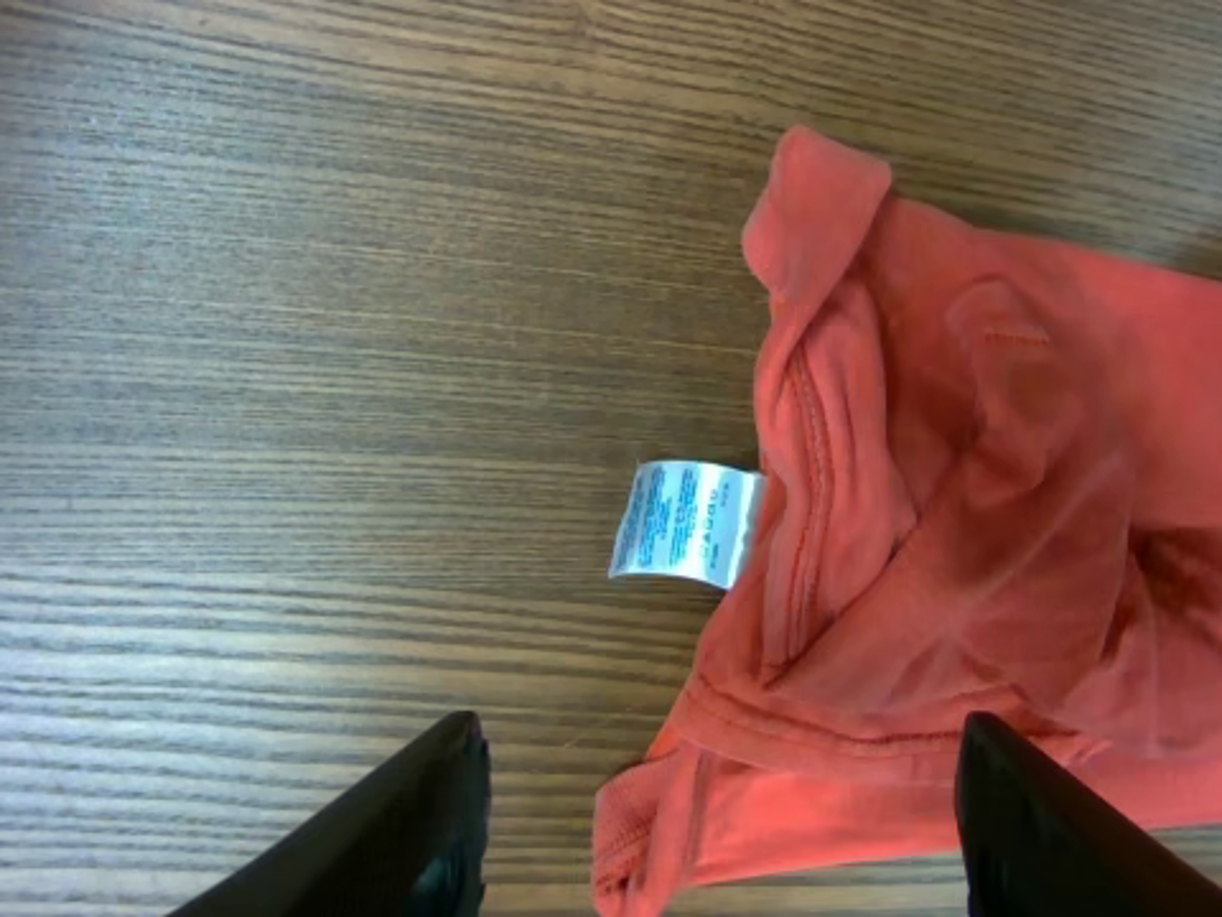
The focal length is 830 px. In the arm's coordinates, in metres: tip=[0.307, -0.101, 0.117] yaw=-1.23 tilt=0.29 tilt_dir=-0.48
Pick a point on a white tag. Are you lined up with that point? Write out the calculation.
White tag: pixel (696, 497)
Where the gripper would land: (620, 464)
Gap right in the picture: about 0.019 m
Gap up in the picture: about -0.009 m
Picture right, in the arm's axes = (cos(yaw), sin(yaw)) = (cos(-1.23), sin(-1.23)) = (0.334, -0.942)
Picture up, in the arm's axes = (-sin(yaw), cos(yaw)) = (0.942, 0.334)
Move = gap right * picture right + gap up * picture up = 0.019 * (0.334, -0.942) + (-0.009) * (0.942, 0.334) = (-0.002, -0.021) m
Goal = tip + move = (0.307, -0.101) + (-0.002, -0.021) = (0.305, -0.122) m
Length of the move = sqrt((-0.002)^2 + (-0.021)^2) = 0.021 m
Lined up (within 0.02 m)? 0.021 >= 0.02, so no
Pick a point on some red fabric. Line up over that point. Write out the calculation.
Red fabric: pixel (1121, 536)
Where the gripper would land: (620, 464)
Gap right in the picture: about 0.131 m
Gap up in the picture: about -0.019 m
Picture right, in the arm's axes = (cos(yaw), sin(yaw)) = (cos(-1.23), sin(-1.23)) = (0.334, -0.942)
Picture up, in the arm's axes = (-sin(yaw), cos(yaw)) = (0.942, 0.334)
Move = gap right * picture right + gap up * picture up = 0.131 * (0.334, -0.942) + (-0.019) * (0.942, 0.334) = (0.026, -0.130) m
Goal = tip + move = (0.307, -0.101) + (0.026, -0.130) = (0.333, -0.231) m
Length of the move = sqrt(0.026^2 + (-0.130)^2) = 0.133 m
Lined up before moving (within 0.02 m)? 0.133 >= 0.02, so no
